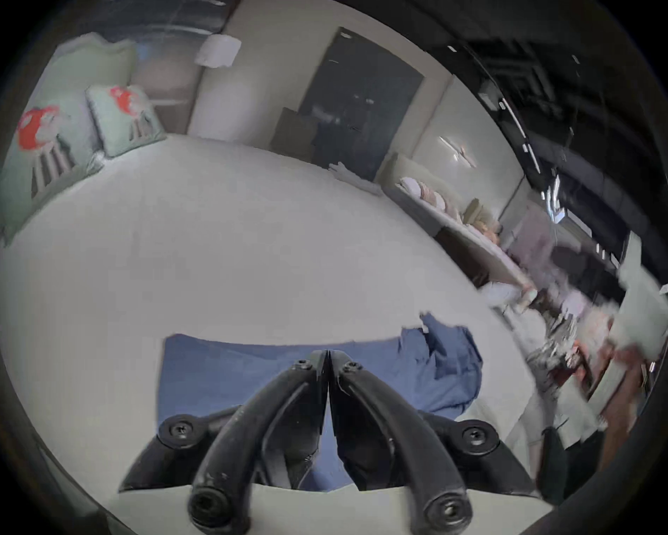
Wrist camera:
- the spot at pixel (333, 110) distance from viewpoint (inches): 84
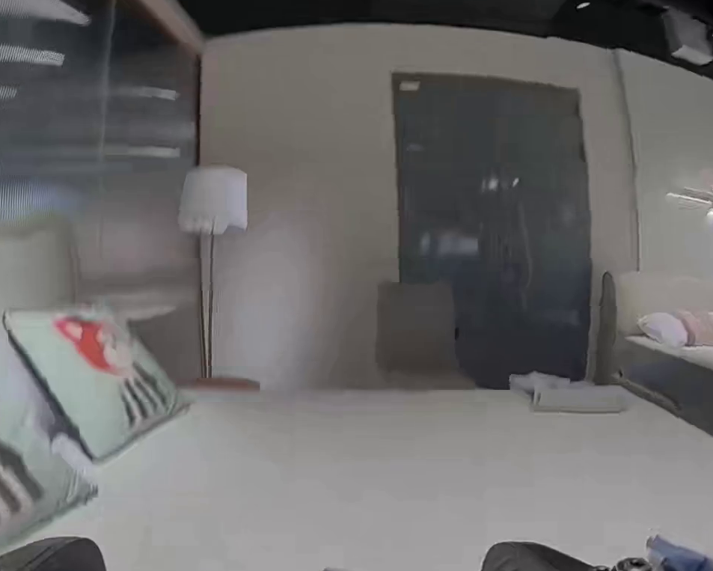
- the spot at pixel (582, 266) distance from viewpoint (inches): 115
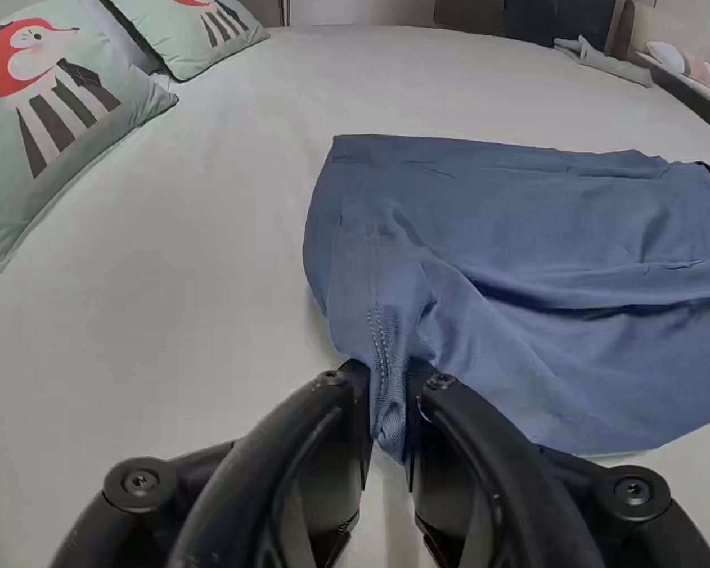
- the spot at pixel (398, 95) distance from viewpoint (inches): 16
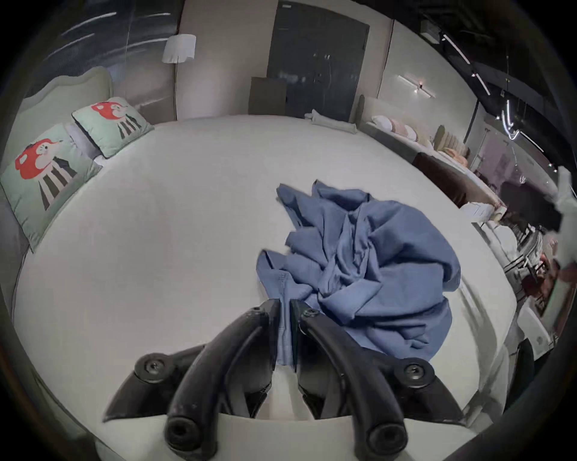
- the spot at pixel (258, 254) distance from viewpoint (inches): 8
